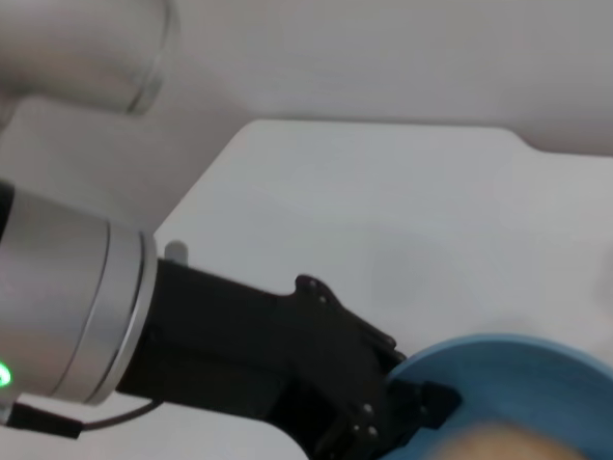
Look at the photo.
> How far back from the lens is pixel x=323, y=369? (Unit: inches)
Roughly 10.3 in.
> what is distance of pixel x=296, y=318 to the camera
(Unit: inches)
Roughly 10.6 in.
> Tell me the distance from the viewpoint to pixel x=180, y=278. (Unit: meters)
About 0.248 m from the camera.
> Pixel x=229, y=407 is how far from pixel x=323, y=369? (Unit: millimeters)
Close to 41 mm.
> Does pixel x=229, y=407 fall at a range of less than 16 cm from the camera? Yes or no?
no
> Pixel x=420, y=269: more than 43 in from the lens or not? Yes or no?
no
